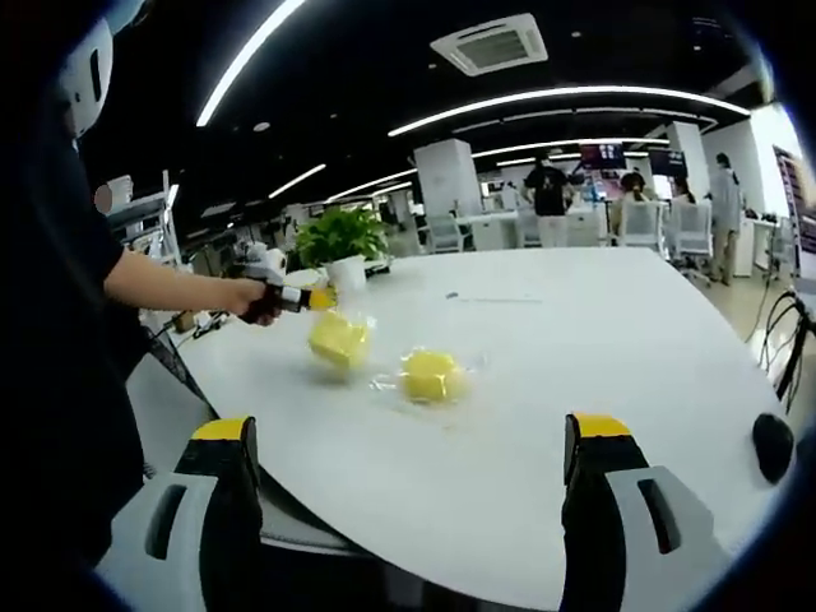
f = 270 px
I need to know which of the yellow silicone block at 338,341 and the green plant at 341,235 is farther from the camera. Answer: the green plant
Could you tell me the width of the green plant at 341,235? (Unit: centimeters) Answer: ~17.9 cm
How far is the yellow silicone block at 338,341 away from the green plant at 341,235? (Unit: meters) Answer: ~0.576 m
